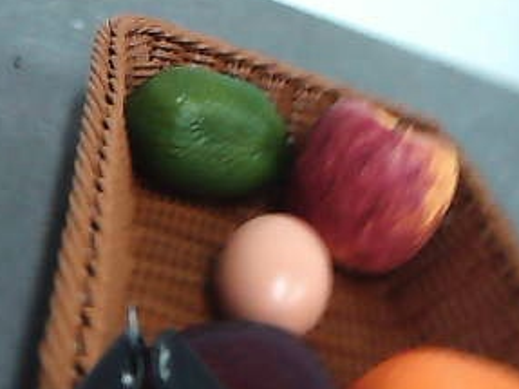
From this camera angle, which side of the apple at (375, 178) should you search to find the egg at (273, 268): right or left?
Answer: left
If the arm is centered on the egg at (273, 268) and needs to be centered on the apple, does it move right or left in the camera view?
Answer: right
